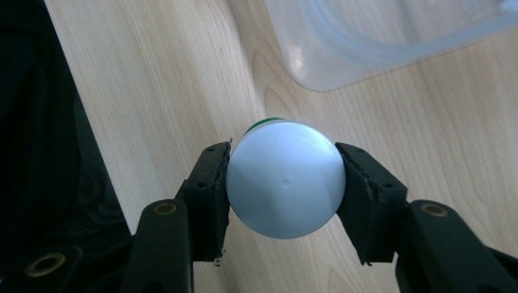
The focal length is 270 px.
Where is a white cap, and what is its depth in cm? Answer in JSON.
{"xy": [286, 170], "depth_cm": 8.5}
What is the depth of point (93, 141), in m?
0.261
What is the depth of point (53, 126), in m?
0.252
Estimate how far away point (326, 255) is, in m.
0.201
